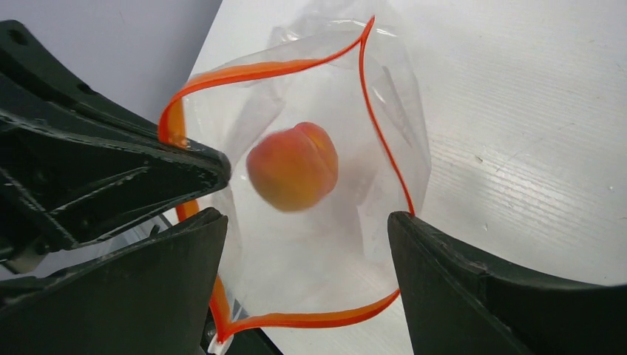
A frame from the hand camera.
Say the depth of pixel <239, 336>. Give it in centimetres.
42.6 centimetres

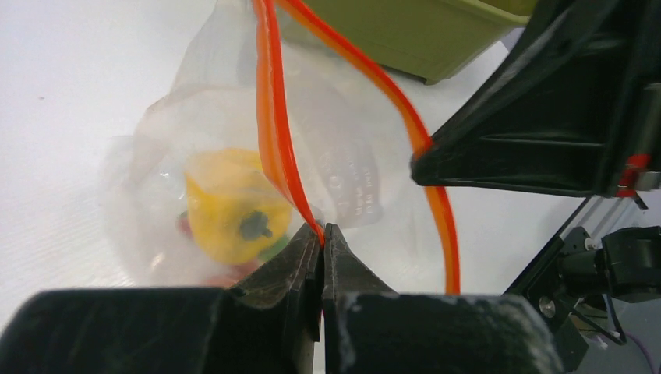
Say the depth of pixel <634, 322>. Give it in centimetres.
53.8 centimetres

